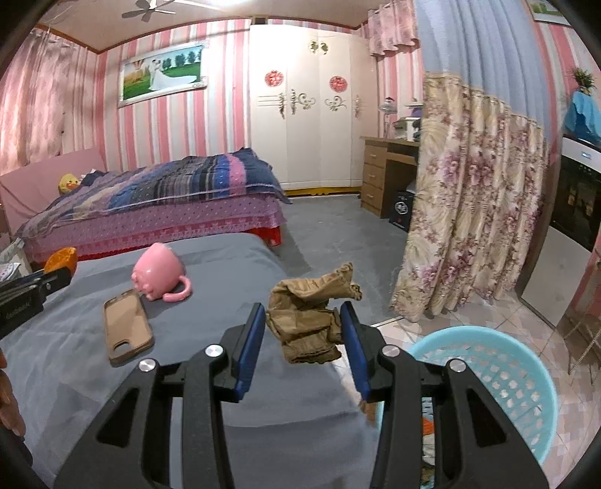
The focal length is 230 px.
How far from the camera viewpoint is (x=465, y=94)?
47.5cm

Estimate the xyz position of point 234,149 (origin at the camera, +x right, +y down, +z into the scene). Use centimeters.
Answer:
(-88.7, -130.0, 282.7)

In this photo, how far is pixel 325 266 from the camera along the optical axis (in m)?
1.356

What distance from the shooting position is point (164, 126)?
94.08 inches

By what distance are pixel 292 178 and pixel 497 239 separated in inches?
87.25

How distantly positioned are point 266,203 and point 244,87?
2.333m

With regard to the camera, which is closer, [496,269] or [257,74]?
[496,269]

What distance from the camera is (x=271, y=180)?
47.12 inches

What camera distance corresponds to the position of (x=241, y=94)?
8.206 ft

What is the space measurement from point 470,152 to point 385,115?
2150 millimetres

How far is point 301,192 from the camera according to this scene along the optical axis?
2699 millimetres

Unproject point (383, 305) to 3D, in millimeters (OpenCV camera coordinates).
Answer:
(391, 278, 1030)

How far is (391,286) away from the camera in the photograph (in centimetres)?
116.2

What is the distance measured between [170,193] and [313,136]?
1882 mm

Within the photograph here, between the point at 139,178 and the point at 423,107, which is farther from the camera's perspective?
the point at 139,178

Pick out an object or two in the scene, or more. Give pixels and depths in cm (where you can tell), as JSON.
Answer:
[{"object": "floral curtain", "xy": [462, 211], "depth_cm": 66.4}, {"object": "brown phone case", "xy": [126, 331], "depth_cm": 24.5}, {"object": "overturned pink mug", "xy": [160, 273], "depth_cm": 30.4}, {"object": "light blue mesh basket", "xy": [500, 380]}, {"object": "crumpled brown paper", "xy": [310, 314], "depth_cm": 11.6}]

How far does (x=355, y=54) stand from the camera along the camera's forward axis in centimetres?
206.9

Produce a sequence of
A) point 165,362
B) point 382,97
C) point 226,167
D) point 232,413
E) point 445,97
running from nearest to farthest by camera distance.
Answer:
point 232,413 → point 165,362 → point 445,97 → point 226,167 → point 382,97
